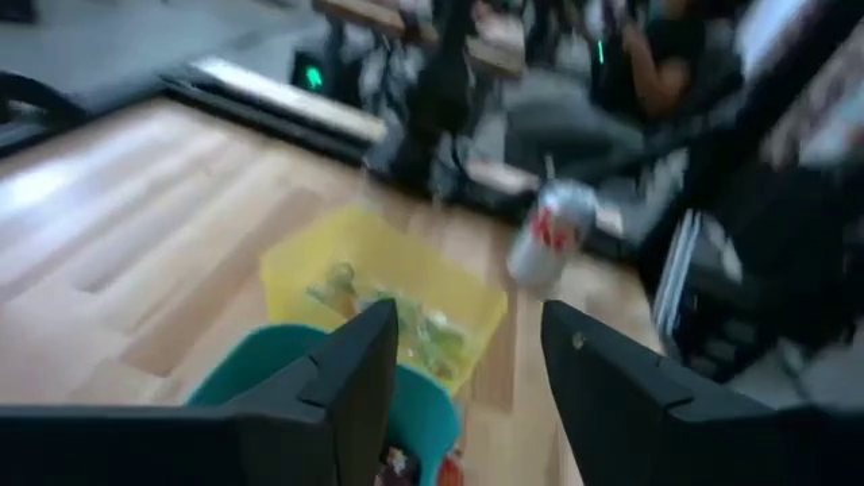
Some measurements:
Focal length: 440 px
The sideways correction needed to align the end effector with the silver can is 12cm to the right.
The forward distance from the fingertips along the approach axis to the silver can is 35cm.
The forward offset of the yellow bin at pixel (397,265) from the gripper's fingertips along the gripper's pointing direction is 30cm.
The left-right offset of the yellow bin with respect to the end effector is 5cm to the left.
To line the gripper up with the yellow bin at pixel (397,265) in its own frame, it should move 5cm to the left and 11cm down.
